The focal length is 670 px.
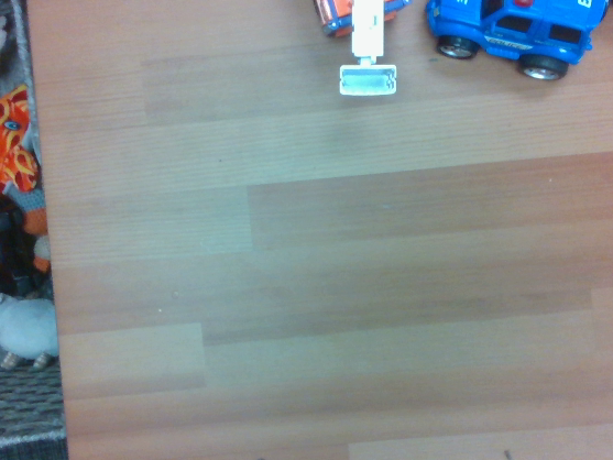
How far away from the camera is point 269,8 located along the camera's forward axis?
41.6cm

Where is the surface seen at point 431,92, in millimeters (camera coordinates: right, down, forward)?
(78, -85, 415)

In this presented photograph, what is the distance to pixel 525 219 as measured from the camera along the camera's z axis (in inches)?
16.29

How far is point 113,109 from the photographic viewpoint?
41.5cm

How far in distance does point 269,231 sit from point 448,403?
15.3 cm

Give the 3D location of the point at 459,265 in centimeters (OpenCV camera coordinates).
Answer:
(9.5, 2.2, 41.3)

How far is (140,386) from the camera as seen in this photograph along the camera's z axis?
16.15 inches

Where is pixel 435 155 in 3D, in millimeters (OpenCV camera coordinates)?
(80, -46, 415)

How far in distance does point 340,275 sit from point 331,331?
35mm

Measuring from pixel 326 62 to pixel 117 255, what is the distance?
0.578 feet

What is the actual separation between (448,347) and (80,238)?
23.6 centimetres

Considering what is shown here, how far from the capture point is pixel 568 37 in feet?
1.250

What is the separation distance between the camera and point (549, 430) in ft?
1.349

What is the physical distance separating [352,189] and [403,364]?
0.113 metres

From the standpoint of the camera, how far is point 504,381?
16.22 inches

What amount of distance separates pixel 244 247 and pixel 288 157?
62 mm

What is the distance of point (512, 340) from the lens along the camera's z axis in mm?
413

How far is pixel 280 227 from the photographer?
41.3cm
